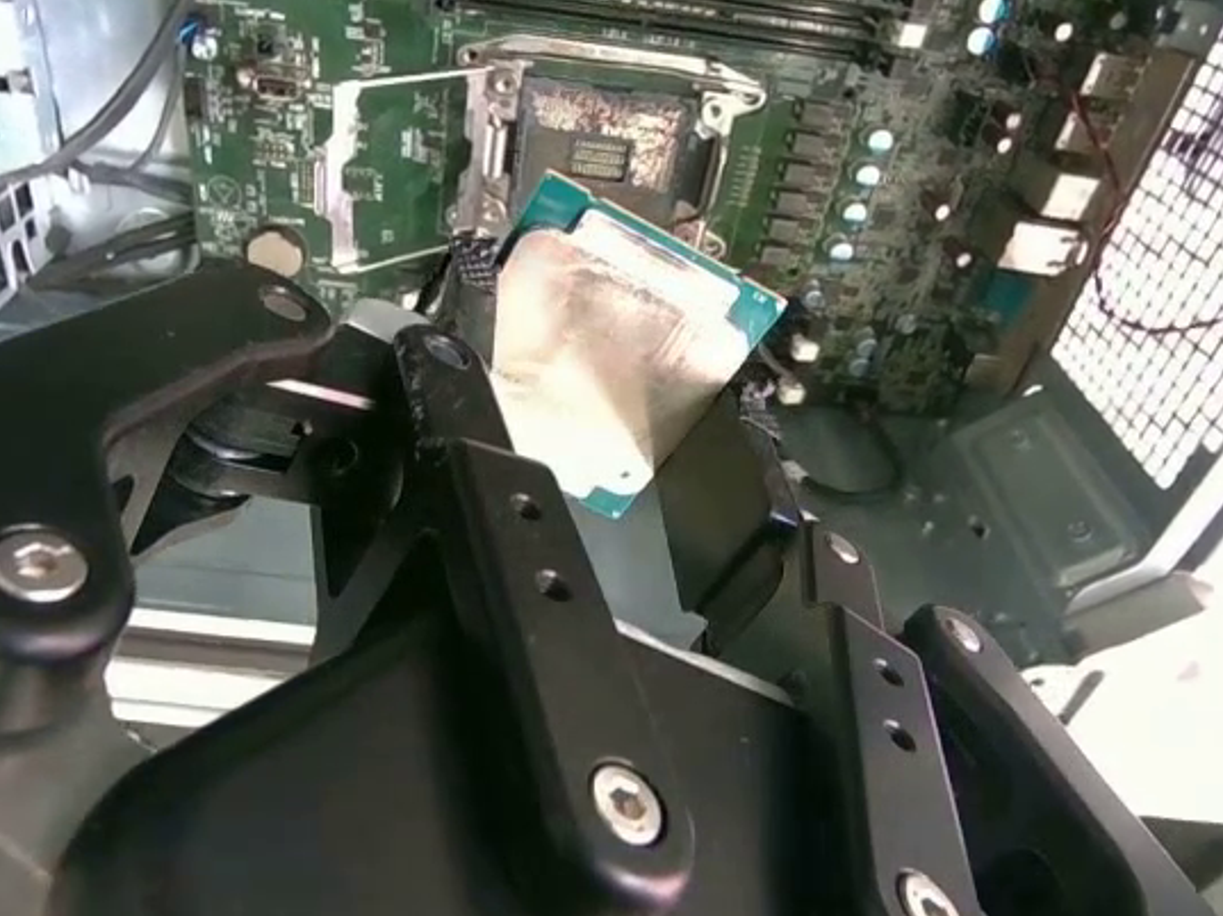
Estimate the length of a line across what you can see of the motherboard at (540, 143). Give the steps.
Actual span ≈ 30.0 cm
Opposite edges: (192, 143), (1085, 143)
Span in the image = 1085 - 192 = 893 px
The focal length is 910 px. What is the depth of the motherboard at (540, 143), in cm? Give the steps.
Distance from the camera = focal length * actual span / span in the image = 910 * 30.0 / 893 = 30.6 cm
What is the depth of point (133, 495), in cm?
8.6
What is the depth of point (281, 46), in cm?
29.5
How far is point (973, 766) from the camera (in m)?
0.099
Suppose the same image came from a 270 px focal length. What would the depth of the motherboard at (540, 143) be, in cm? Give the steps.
Distance from the camera = focal length * actual span / span in the image = 270 * 30.0 / 893 = 9.1 cm
